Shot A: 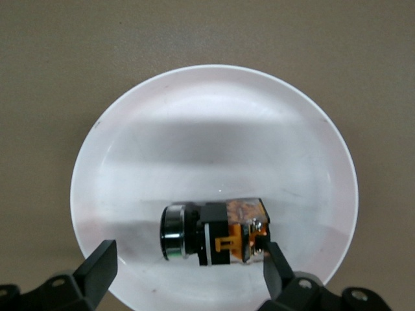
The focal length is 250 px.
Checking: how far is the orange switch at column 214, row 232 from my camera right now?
14.9 centimetres.
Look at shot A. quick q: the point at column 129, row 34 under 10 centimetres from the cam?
No.
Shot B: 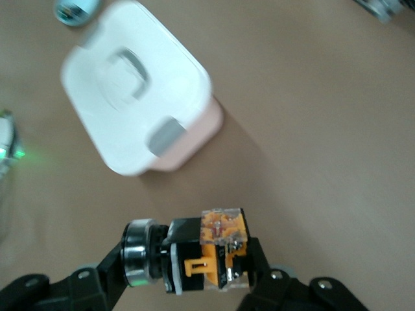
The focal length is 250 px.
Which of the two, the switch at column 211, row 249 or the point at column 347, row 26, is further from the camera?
The point at column 347, row 26.
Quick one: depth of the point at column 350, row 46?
48.0 centimetres.
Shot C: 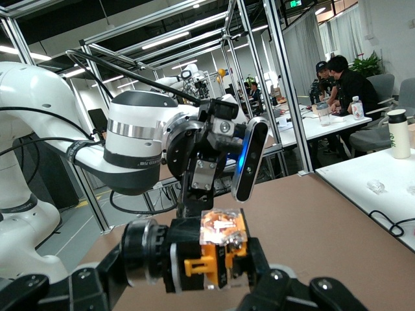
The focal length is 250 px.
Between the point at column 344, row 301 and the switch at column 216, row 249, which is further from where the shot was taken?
The switch at column 216, row 249.
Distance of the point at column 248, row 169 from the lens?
27.9 centimetres.
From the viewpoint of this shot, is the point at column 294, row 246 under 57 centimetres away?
No.
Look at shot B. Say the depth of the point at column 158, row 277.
13.2 centimetres.
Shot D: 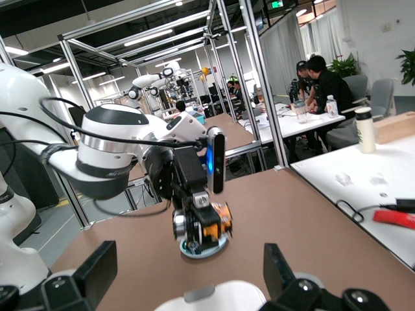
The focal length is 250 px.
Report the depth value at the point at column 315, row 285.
10.5 centimetres.
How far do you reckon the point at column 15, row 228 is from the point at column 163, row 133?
55.7 centimetres.
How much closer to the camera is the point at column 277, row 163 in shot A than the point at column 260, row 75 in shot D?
109.2 centimetres.
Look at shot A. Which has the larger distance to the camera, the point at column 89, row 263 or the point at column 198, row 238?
The point at column 198, row 238.
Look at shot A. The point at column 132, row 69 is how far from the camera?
16.4 centimetres.
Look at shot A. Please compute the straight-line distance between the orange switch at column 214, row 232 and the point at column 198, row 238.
1.0 centimetres.
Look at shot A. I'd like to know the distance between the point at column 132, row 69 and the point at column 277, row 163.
11.6 centimetres.
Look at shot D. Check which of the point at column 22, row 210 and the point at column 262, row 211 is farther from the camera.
The point at column 262, row 211.
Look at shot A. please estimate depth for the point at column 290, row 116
16.3 centimetres.
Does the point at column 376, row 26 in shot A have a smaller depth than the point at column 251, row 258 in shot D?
Yes.
